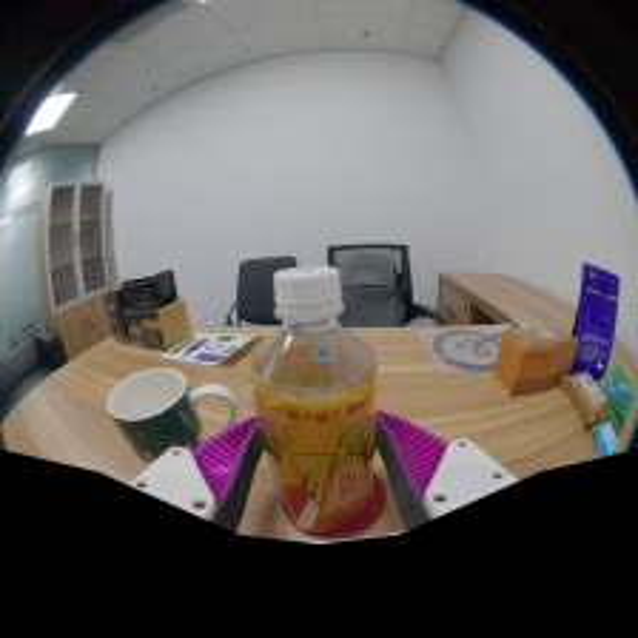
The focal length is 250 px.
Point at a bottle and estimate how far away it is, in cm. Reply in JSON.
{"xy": [314, 380], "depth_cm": 9.7}
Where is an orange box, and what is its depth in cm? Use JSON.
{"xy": [519, 368], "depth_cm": 24.4}
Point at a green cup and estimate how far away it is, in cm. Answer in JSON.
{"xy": [160, 400], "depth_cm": 21.1}
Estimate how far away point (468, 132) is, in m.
1.130
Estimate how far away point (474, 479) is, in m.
0.059
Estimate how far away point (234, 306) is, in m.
1.461
